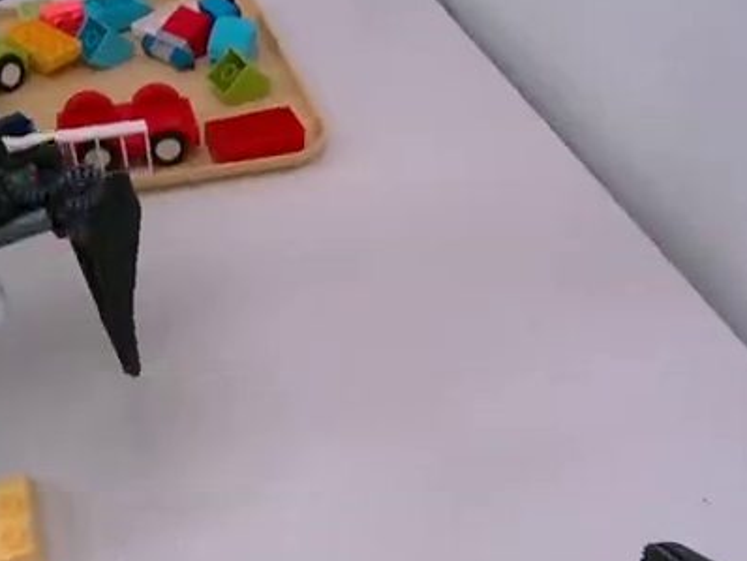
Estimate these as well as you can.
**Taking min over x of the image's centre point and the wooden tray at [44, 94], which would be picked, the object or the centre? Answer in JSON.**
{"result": "the object"}

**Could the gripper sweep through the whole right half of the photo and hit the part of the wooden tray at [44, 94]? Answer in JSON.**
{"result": "no"}

